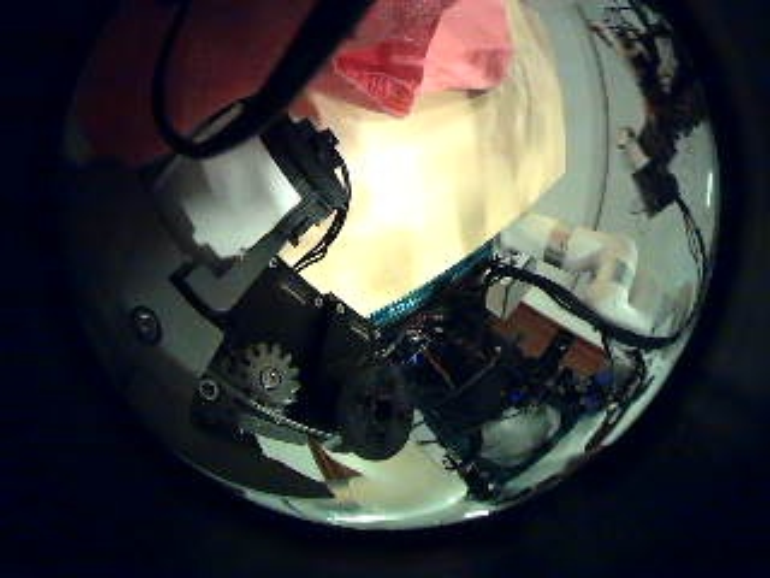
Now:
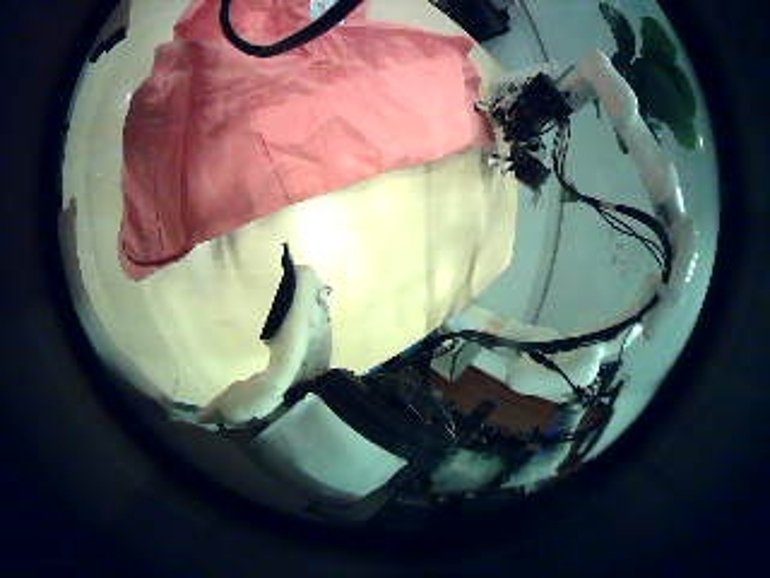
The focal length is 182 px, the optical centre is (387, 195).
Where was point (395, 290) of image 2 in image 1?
[434, 164]
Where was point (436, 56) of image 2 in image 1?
out of view
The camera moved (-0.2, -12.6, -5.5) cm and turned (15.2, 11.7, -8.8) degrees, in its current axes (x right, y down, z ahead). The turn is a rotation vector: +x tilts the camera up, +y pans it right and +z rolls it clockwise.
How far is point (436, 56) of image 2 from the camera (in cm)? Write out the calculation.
Match in image 1: out of view, so can't triangulate
Depth ≈ 27.0 cm
